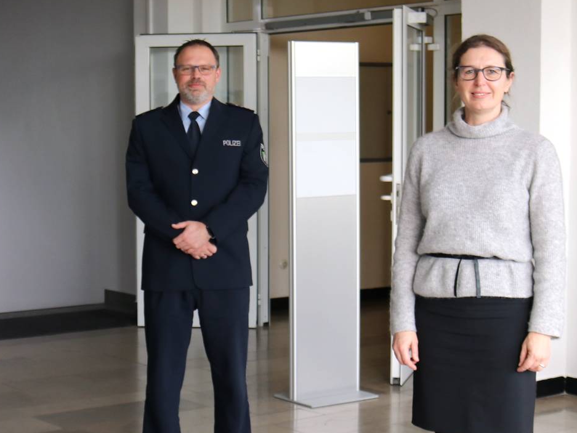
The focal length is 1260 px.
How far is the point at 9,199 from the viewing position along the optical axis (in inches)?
477

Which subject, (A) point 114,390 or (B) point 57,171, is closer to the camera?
(A) point 114,390

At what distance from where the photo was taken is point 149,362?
16.3 ft

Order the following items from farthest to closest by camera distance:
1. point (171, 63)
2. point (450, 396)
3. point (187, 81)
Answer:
point (171, 63)
point (187, 81)
point (450, 396)

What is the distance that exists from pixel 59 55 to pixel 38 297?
2.35 metres

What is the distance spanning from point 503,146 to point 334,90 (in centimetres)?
322

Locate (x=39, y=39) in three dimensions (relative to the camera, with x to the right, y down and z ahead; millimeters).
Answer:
(-2291, -1631, 11522)

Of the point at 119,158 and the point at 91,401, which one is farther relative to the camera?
the point at 119,158

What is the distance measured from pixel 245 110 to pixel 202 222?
21.0 inches

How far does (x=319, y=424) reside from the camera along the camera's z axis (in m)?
6.34

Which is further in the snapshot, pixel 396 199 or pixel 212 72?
pixel 396 199

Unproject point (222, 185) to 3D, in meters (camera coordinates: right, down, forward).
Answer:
(-0.26, -0.12, 4.95)

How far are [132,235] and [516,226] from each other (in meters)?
7.19

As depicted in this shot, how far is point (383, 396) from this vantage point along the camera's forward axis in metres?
7.07

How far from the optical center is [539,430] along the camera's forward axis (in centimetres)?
635

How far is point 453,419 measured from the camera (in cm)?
371

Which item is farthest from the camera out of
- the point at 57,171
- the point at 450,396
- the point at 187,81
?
the point at 57,171

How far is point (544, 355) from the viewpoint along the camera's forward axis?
3605 millimetres

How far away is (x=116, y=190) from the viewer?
10.7m

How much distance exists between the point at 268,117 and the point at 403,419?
396 cm

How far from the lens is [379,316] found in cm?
1039

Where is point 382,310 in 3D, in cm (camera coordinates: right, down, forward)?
(80, 80, 1074)

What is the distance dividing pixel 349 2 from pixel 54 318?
11.3ft
